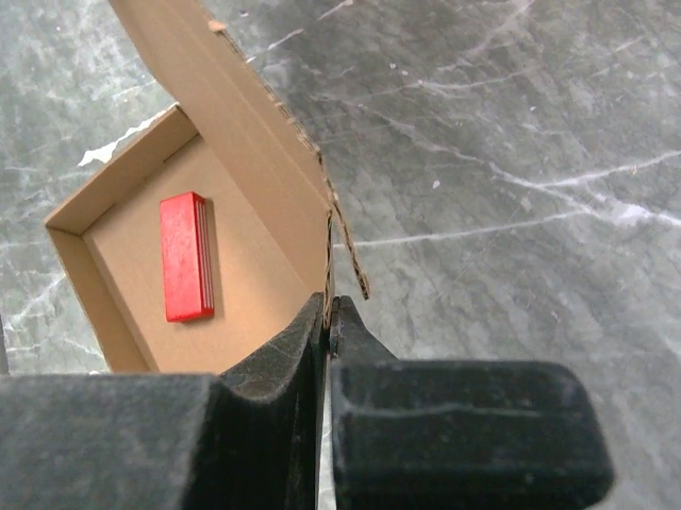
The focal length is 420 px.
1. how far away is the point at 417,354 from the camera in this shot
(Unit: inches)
About 9.7 in
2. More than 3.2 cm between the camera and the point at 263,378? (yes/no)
Yes
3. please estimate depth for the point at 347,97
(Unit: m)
About 0.293 m
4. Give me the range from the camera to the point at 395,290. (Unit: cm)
About 25.6 cm
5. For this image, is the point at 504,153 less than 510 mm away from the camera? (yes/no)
Yes
